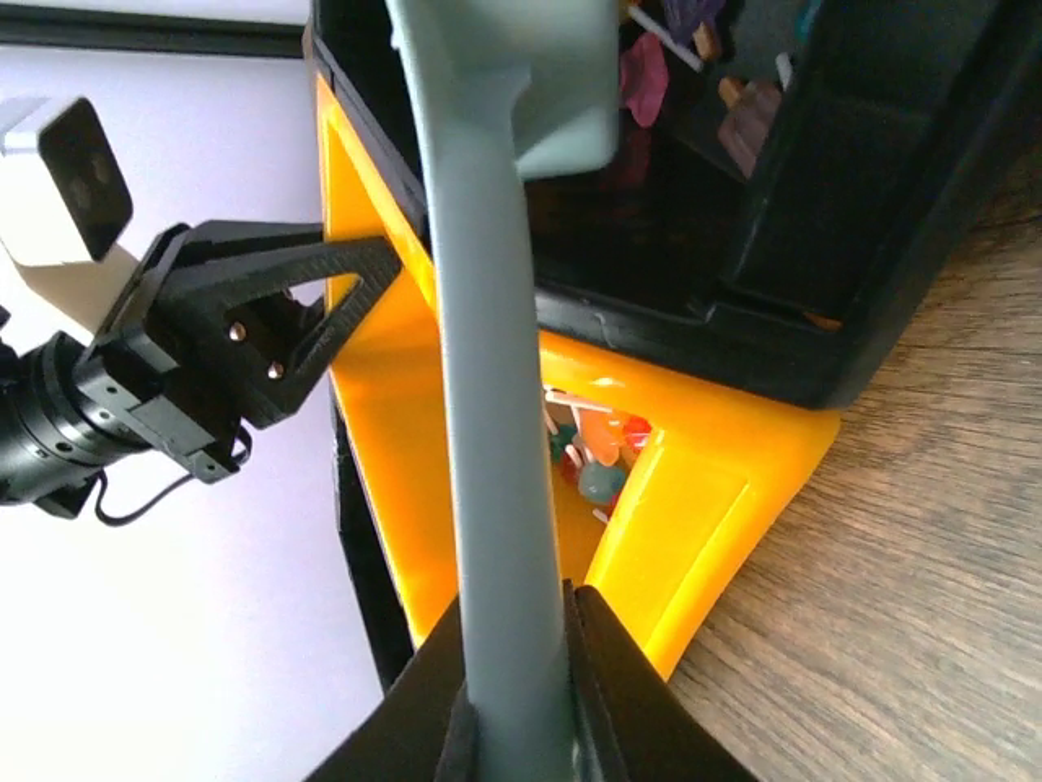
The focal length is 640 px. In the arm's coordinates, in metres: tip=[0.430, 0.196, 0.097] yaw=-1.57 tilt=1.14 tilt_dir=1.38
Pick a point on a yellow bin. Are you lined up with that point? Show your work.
Yellow bin: pixel (728, 455)
Going straight down, the gripper lands at: (896, 514)
Error right in the image ≈ -0.005 m
Error up in the image ≈ 0.018 m
Image right, in the arm's axes = (cos(yaw), sin(yaw)) = (cos(-1.57), sin(-1.57)) = (0.001, -1.000)
Image up, in the arm's axes = (-sin(yaw), cos(yaw)) = (1.000, 0.001)
Move = error right * image right + error up * image up = -0.005 * (0.001, -1.000) + 0.018 * (1.000, 0.001) = (0.018, 0.005) m
New position = tip + move = (0.430, 0.196) + (0.018, 0.005) = (0.448, 0.201) m
Distance to move = sqrt(0.018^2 + 0.005^2) = 0.019 m
Lined up (within 0.02 m)? 0.019 < 0.02, so yes
